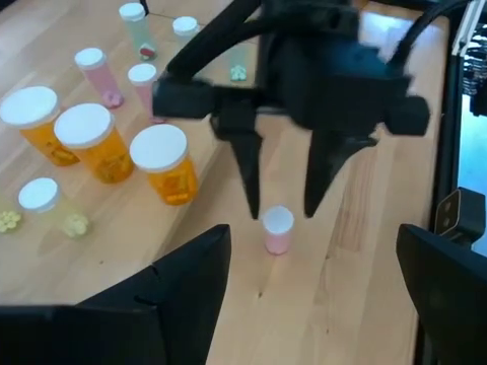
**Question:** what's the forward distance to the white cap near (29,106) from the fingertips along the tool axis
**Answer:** 19.3 cm ahead.

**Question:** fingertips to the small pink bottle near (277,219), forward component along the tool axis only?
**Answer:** Close to 16.2 cm.

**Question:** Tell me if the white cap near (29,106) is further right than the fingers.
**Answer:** no

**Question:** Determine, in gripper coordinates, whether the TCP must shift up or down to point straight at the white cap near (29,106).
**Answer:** In the end effector's frame, the vertical direction toward the white cap near (29,106) is up.

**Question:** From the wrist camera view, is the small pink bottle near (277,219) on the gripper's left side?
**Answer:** yes

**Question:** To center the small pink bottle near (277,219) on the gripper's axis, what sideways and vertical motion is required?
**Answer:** It's 1.5 cm to the left and 6.9 cm down.

